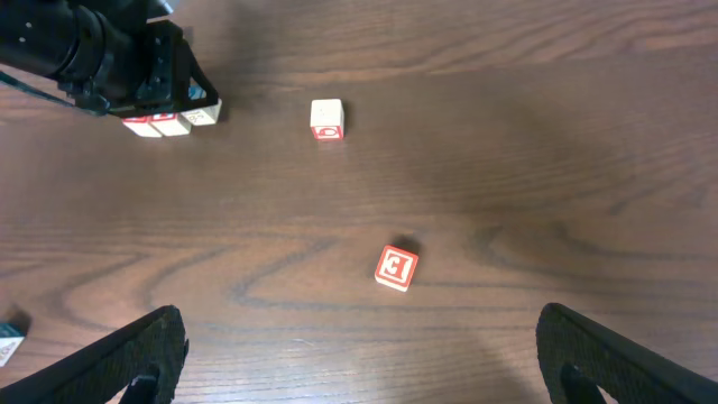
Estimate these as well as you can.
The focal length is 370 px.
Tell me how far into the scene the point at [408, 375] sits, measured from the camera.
Around 311 mm
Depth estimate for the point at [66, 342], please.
Around 349 mm
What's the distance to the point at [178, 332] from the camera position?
Around 95 mm
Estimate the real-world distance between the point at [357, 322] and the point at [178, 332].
Around 250 mm
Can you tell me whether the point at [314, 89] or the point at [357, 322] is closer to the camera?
The point at [357, 322]
